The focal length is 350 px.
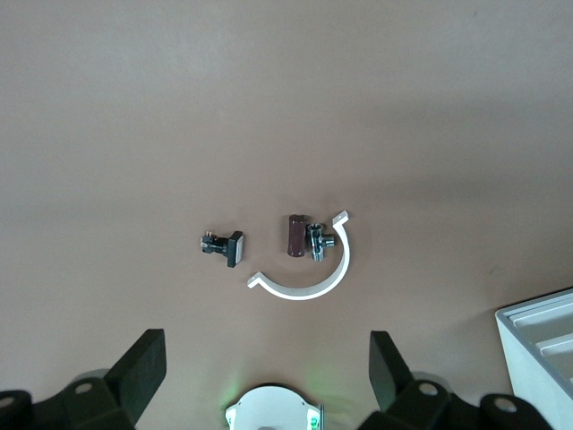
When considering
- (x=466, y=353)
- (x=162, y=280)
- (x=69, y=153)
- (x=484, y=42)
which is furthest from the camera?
(x=466, y=353)

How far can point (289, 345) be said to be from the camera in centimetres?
63.7

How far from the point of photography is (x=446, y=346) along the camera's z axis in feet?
2.067

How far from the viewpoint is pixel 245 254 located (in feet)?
1.867

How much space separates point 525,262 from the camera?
563mm

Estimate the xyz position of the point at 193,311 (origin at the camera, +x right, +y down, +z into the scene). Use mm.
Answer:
(-169, 164, 615)

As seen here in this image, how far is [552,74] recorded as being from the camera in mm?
456

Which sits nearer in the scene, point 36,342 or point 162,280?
point 162,280

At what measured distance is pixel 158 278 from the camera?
0.590 metres

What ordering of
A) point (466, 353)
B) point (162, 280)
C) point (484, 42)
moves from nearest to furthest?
1. point (484, 42)
2. point (162, 280)
3. point (466, 353)

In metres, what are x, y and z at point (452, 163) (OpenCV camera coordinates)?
(0.238, -0.081, 0.503)

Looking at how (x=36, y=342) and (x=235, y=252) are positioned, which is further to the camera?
(x=36, y=342)

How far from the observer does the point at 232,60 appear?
46.0cm

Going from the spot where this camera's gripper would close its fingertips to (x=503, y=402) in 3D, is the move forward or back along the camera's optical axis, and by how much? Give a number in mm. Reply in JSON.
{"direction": "back", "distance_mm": 68}

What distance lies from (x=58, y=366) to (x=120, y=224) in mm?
352

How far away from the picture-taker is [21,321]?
631mm

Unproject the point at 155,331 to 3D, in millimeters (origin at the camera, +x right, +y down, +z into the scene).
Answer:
(-57, 48, 147)

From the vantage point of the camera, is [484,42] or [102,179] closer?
[484,42]

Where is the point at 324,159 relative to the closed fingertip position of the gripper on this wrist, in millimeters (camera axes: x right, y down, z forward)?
(62, -149, 342)

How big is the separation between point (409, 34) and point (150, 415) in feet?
2.720

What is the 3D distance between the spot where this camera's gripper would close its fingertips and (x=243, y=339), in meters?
0.501

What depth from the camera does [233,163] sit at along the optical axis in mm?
512

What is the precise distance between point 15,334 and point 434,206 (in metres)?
0.779

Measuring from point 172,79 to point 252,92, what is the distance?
0.360 ft

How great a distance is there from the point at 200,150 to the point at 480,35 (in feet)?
1.325

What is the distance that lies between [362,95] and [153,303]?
19.06 inches

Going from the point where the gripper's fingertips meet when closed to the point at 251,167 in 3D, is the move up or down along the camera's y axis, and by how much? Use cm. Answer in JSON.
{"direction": "up", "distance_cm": 13.7}
